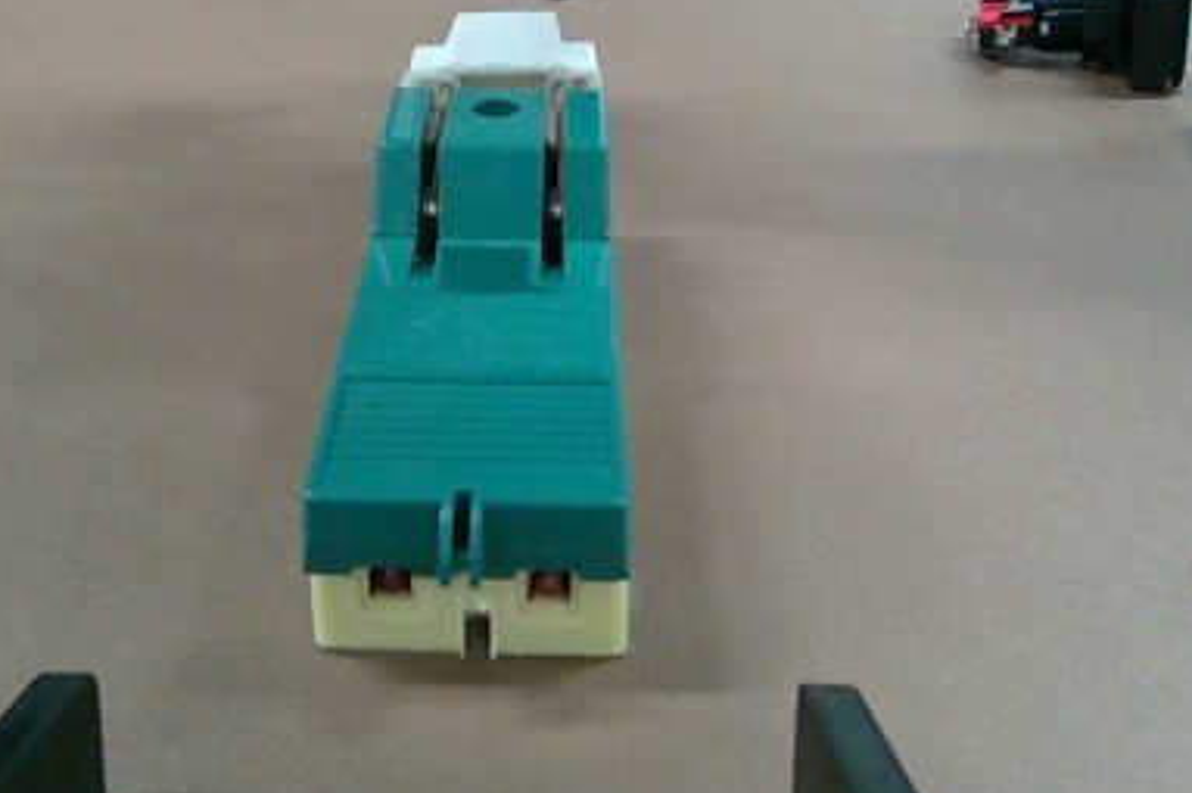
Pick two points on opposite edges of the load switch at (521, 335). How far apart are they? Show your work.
Real size ~ 4.2 cm
Opposite edges: (343, 335), (620, 335)
Size in the image = 620 - 343 = 277 px
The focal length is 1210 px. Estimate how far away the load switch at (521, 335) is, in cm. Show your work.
Distance from the camera = focal length * real size / size in the image = 1210 * 4.2 / 277 = 18.3 cm
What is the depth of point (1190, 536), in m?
0.19
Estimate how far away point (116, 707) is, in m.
0.16
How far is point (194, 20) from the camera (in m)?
0.42
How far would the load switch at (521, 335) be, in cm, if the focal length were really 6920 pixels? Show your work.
Distance from the camera = focal length * real size / size in the image = 6920 * 4.2 / 277 = 104.9 cm
